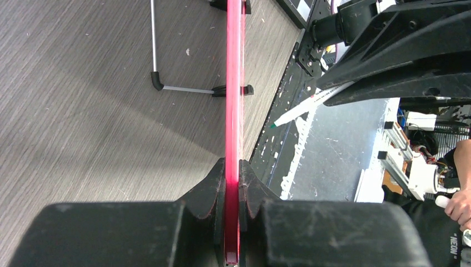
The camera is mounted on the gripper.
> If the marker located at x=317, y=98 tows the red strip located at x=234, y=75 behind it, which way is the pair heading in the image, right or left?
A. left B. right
B
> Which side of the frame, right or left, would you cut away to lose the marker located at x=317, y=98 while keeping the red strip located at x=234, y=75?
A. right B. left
A
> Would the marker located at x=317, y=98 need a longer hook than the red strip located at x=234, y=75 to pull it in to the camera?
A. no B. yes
B
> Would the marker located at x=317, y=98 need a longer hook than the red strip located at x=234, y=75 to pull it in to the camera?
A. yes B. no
A
